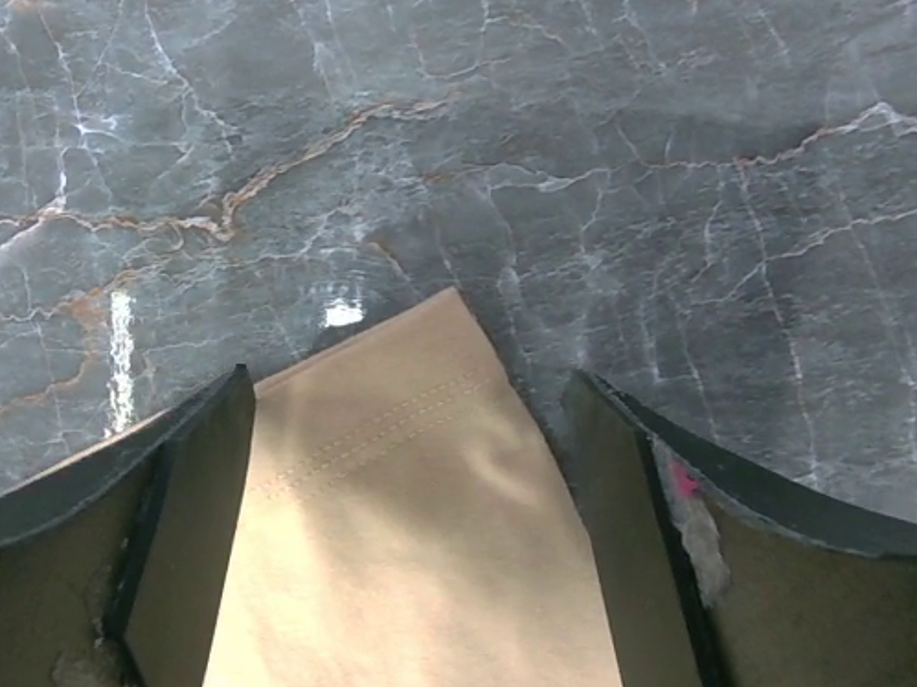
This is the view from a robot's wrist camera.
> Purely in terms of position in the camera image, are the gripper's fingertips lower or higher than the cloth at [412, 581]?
higher
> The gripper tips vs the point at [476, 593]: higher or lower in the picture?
higher
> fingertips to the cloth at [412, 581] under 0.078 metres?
yes
